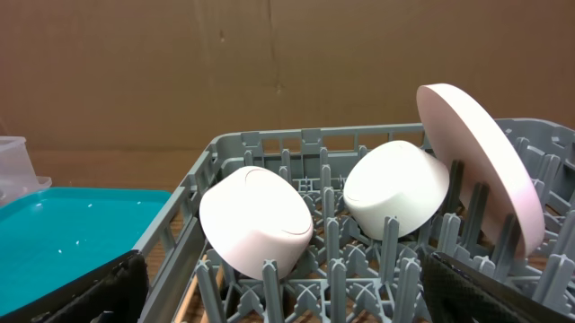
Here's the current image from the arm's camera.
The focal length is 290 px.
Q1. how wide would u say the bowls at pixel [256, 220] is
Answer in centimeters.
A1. approximately 10 cm

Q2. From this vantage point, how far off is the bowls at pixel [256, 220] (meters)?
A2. approximately 0.25 m

